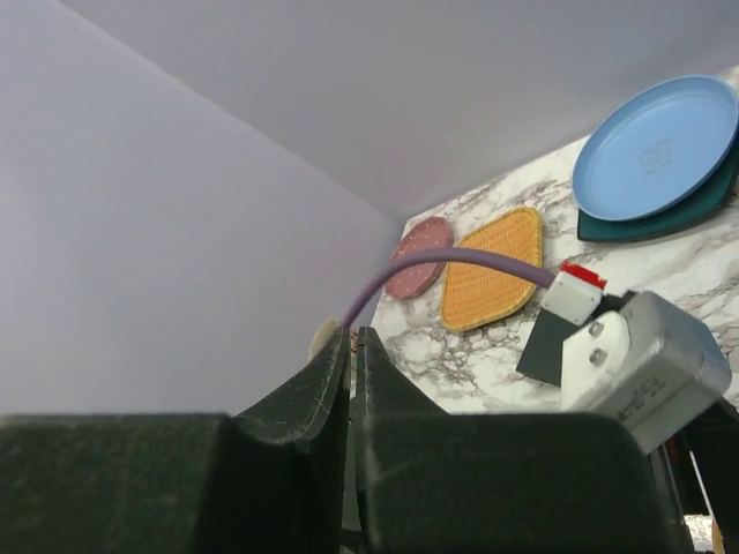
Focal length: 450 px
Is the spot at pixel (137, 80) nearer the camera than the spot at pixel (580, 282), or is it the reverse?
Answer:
The spot at pixel (580, 282) is in front.
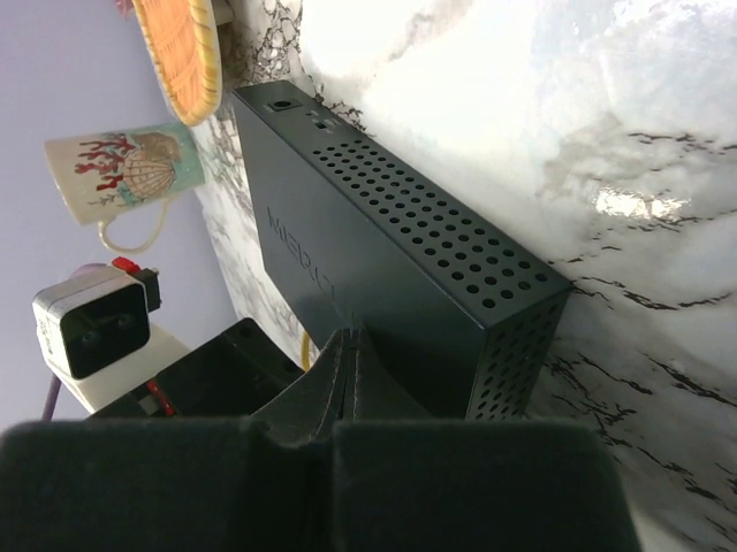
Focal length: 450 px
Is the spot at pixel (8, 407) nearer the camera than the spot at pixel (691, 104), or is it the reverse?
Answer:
The spot at pixel (691, 104) is in front.
